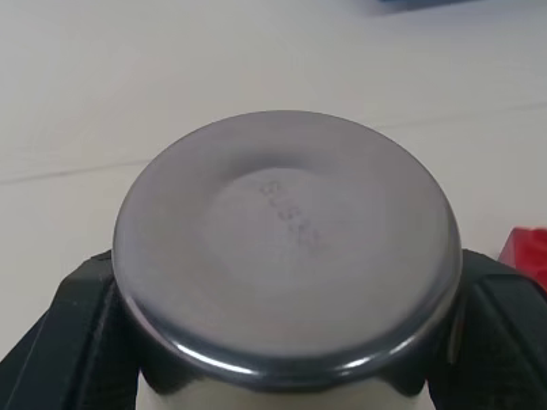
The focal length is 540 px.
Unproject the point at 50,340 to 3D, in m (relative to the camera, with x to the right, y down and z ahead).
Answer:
(-0.028, 0.017, 0.064)

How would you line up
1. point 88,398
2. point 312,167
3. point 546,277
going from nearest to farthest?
1. point 88,398
2. point 312,167
3. point 546,277

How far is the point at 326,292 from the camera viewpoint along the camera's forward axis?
66 millimetres

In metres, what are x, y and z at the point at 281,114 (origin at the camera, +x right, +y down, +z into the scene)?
(0.001, -0.015, 0.089)

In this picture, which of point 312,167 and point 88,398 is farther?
point 312,167

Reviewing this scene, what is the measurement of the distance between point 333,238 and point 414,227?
0.011m

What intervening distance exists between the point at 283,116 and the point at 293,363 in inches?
1.70

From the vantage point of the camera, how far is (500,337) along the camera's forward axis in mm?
69

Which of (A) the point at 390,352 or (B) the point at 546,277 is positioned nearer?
(A) the point at 390,352

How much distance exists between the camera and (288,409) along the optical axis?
63 millimetres

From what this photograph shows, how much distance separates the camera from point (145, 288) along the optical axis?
0.066 m

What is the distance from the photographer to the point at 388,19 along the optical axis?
31.2 centimetres

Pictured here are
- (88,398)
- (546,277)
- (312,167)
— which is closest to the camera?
(88,398)

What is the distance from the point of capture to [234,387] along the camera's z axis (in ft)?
0.201

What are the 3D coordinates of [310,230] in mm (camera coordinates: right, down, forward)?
(5, 3, 73)

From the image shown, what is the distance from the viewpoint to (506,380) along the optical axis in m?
0.067

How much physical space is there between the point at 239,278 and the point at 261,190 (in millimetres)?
16

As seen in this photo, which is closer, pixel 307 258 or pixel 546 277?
pixel 307 258

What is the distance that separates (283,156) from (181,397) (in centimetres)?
3.8

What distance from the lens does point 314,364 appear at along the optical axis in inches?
2.39

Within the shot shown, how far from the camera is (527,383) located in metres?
0.063
